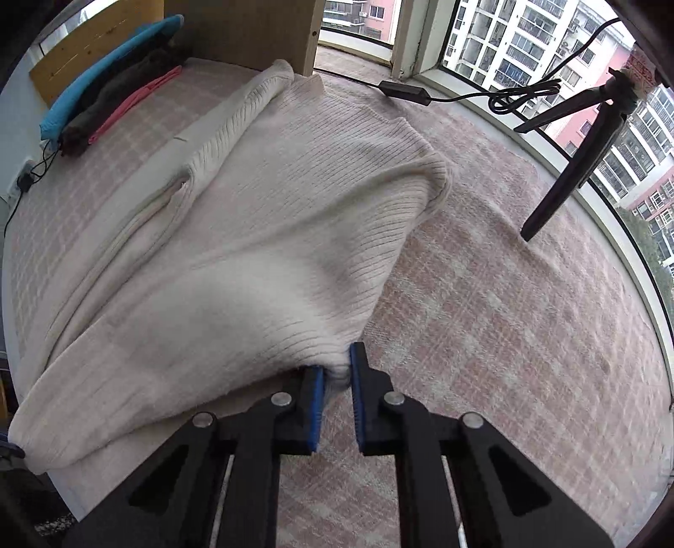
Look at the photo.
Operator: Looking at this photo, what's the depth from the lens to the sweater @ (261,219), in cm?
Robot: 16.2
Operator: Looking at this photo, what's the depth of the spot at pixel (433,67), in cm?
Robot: 26.1
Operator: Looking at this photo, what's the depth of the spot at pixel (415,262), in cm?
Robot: 15.9
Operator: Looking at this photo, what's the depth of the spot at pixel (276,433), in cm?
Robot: 6.5
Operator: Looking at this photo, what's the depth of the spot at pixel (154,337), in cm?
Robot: 13.1
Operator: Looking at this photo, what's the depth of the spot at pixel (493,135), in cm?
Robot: 21.5
